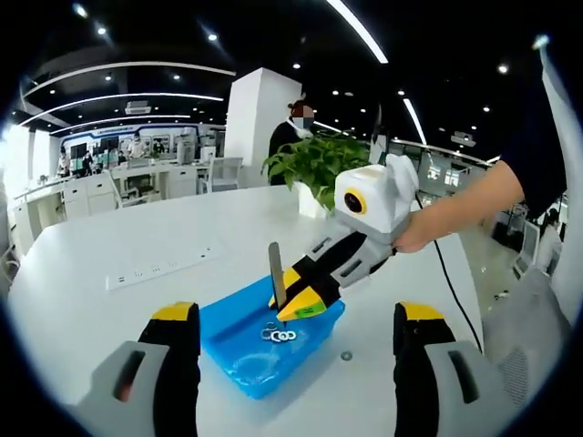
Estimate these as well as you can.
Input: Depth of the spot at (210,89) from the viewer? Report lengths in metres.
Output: 3.57 meters
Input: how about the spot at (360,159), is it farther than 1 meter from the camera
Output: Nope
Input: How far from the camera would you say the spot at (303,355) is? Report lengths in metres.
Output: 0.18 meters
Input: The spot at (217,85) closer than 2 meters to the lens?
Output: Nope
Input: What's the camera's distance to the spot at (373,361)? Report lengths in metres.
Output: 0.19 meters
